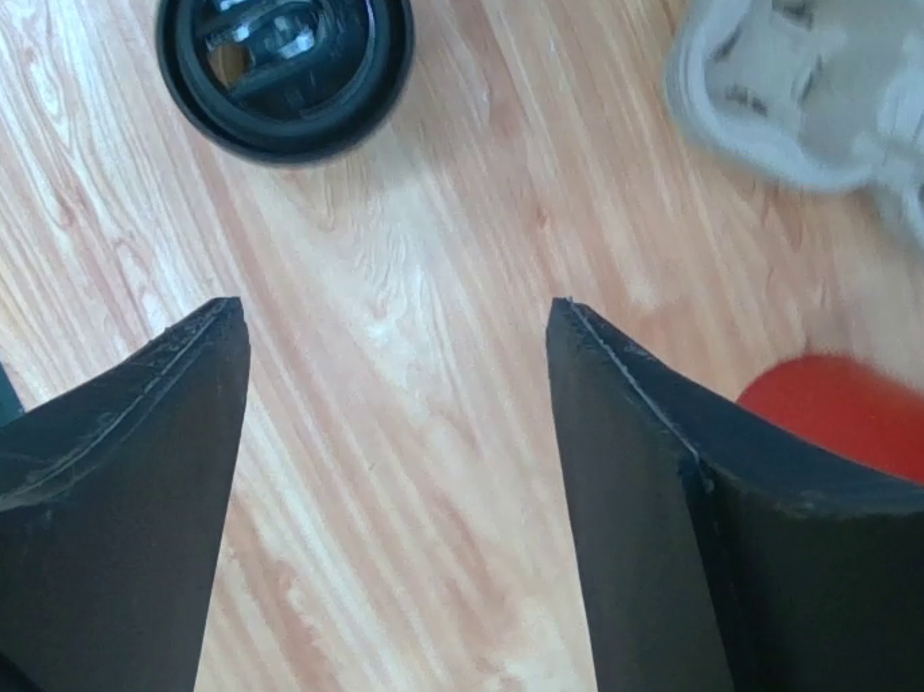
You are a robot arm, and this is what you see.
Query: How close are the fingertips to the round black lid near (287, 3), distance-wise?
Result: approx. 173 mm
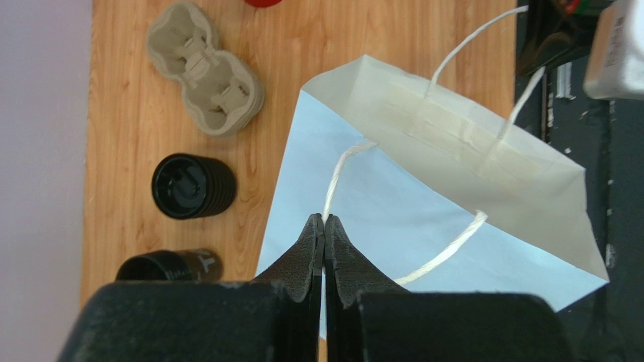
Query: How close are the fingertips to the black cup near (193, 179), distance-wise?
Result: approx. 355 mm
